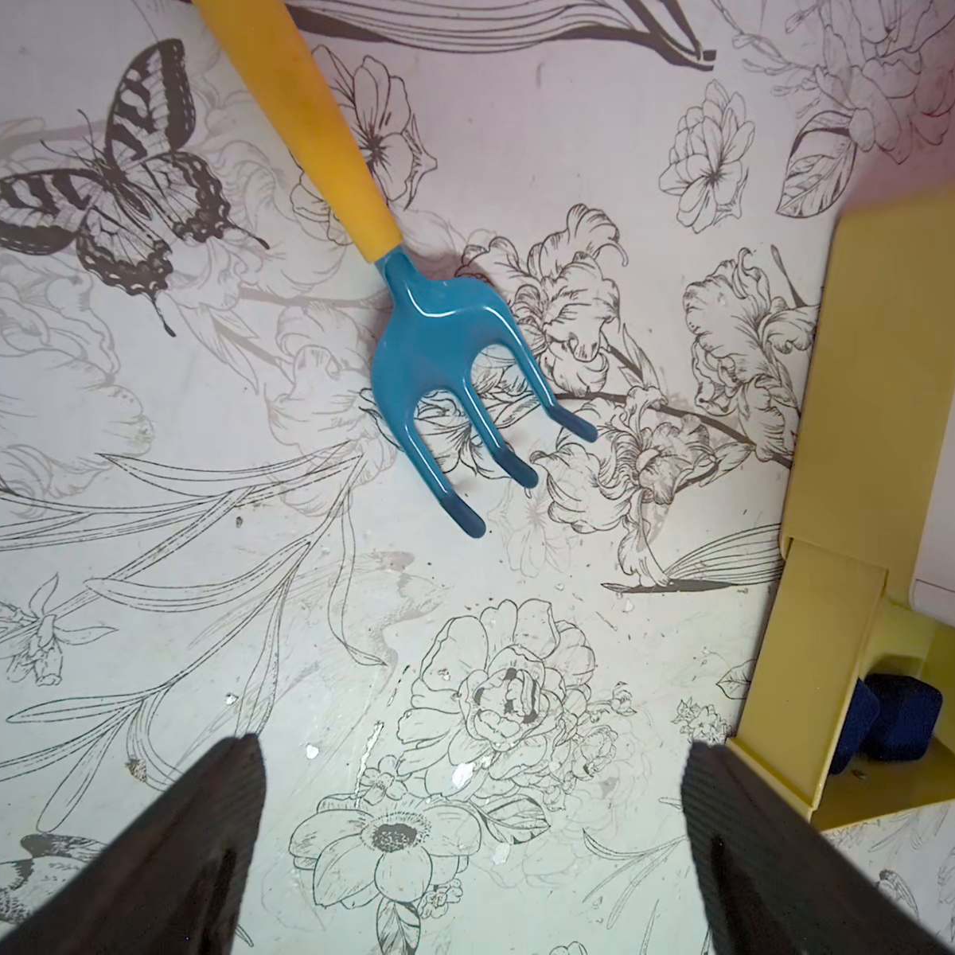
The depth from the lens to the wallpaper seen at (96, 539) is 20 cm.
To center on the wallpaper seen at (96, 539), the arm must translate left.
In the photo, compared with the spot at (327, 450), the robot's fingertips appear lower.
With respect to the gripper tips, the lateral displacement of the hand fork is 1 cm to the left.
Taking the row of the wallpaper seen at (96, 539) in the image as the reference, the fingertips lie below it.
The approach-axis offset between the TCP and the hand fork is 16 cm.
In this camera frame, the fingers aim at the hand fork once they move up.
